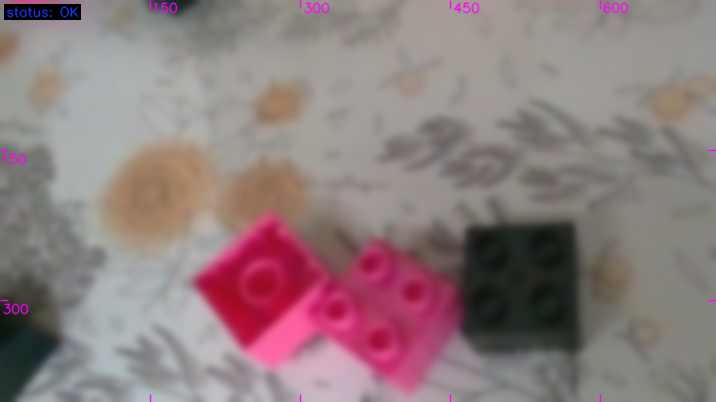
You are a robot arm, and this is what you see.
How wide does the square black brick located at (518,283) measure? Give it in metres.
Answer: 0.032 metres
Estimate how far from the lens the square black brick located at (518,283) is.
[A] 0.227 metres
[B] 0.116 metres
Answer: A
